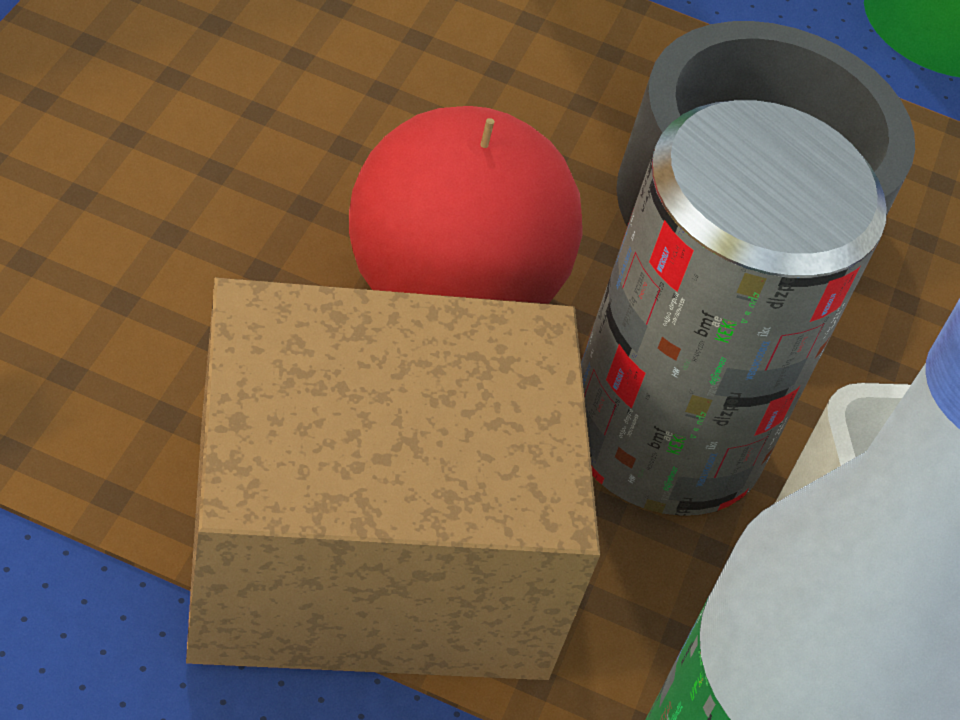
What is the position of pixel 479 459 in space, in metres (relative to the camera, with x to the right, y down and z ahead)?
(0.000, 0.026, 0.479)

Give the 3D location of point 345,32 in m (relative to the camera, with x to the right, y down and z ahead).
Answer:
(-0.051, -0.124, 0.680)

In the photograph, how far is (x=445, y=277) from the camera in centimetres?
54.9

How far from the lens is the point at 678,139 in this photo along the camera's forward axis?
0.492 metres

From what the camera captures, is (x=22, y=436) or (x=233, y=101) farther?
(x=233, y=101)

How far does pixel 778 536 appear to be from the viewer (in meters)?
0.372

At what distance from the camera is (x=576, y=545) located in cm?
46.7

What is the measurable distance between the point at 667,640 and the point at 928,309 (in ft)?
0.590

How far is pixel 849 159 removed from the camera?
1.636ft

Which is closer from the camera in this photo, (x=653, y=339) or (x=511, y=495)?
(x=511, y=495)

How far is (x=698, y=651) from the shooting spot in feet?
1.310

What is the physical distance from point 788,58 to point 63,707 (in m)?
0.343

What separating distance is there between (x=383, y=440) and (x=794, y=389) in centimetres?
12.6

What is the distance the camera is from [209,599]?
47.6 centimetres

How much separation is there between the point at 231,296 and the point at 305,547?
0.266 ft

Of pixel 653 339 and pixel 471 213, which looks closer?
pixel 653 339

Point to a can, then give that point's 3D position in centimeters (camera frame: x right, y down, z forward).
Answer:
(723, 301), at (6.5, -1.6, 48.3)

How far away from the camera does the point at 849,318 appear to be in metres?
0.631
